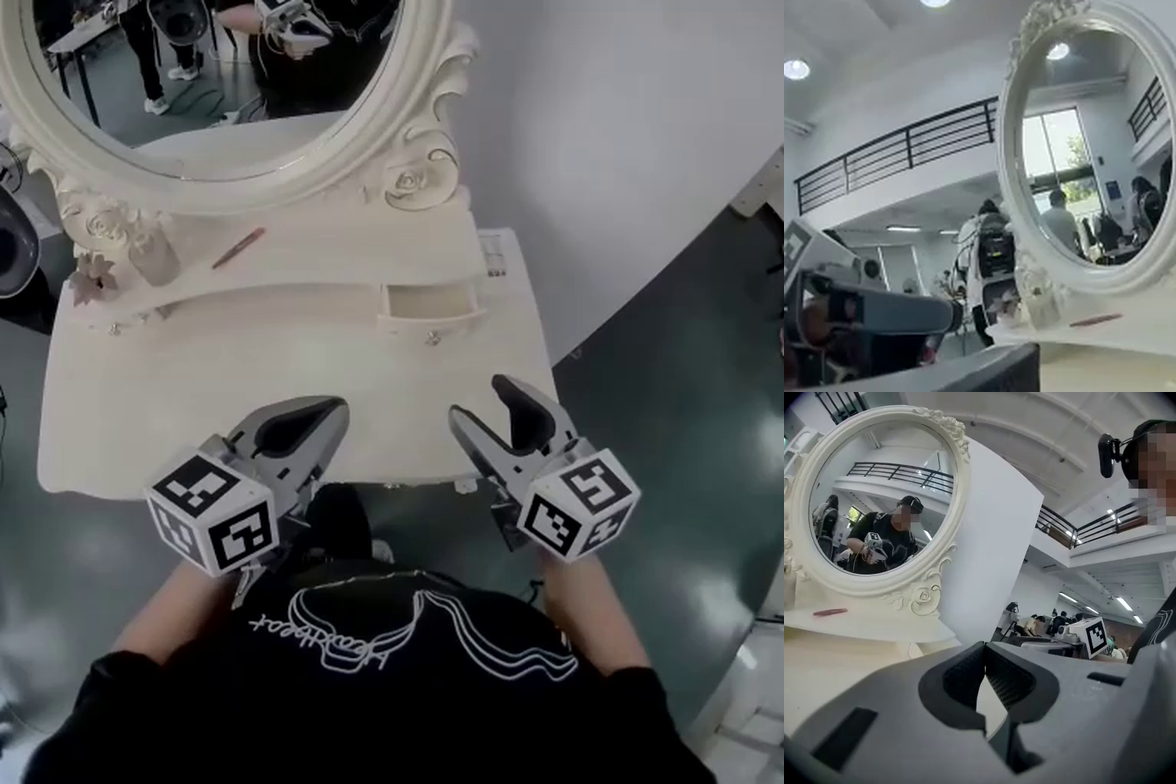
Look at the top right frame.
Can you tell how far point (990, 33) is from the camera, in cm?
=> 474.3
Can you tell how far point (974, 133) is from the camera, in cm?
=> 468.0
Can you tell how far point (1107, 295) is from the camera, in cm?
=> 46.5
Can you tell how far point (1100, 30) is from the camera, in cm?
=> 48.8
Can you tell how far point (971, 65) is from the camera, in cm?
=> 491.4
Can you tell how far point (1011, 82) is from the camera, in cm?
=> 70.7
